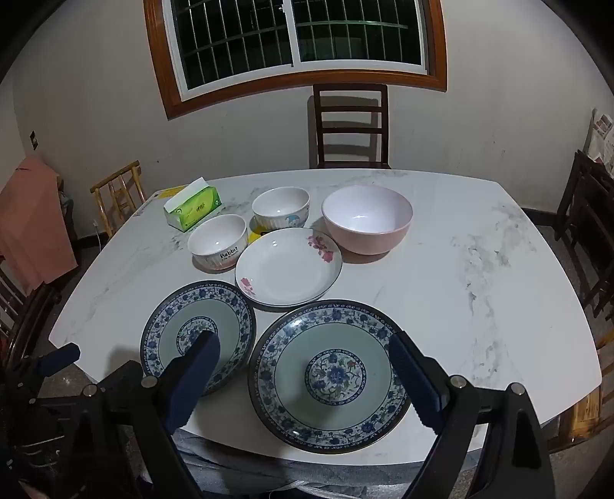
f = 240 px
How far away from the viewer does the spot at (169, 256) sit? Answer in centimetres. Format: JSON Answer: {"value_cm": 47}
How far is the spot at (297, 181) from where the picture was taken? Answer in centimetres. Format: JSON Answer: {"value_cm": 64}
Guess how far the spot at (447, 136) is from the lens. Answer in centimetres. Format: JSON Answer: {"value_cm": 98}
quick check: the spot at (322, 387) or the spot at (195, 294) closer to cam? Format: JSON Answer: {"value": "spot at (322, 387)"}
